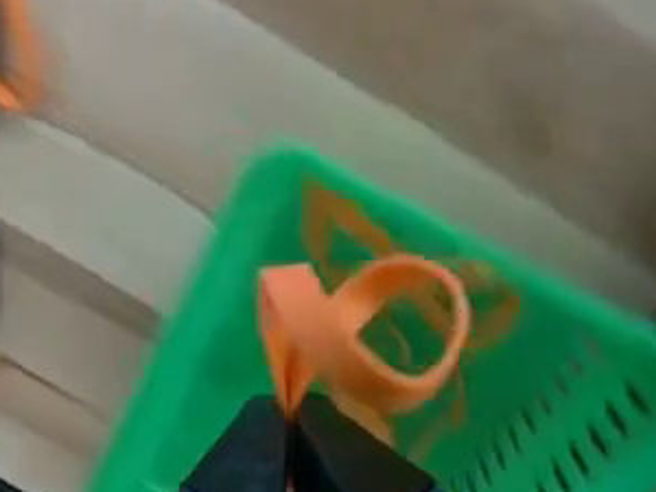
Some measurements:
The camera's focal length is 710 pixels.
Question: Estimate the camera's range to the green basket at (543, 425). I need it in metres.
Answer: 0.199

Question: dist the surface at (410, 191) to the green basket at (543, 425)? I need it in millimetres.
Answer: 73

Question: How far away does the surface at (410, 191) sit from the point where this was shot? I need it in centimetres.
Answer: 19.9

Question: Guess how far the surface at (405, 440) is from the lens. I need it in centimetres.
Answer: 22.3

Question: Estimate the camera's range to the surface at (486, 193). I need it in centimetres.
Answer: 19.9

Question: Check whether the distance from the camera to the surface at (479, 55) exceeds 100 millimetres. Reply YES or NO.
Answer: YES

